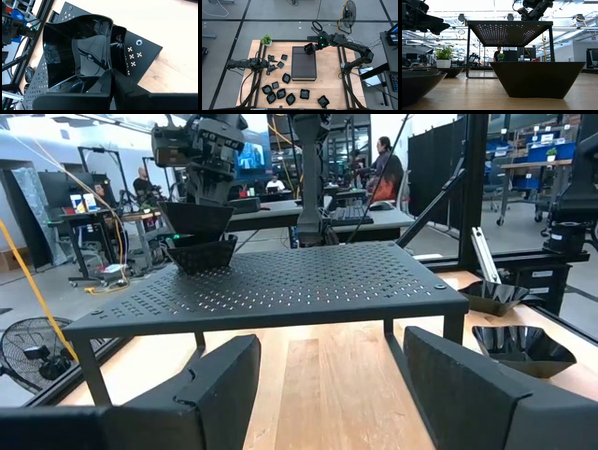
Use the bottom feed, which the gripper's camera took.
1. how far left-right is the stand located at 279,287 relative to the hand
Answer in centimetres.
Roughly 3.2 cm to the left for the stand located at 279,287.
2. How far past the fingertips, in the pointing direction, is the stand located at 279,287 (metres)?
Estimated 0.183 m.
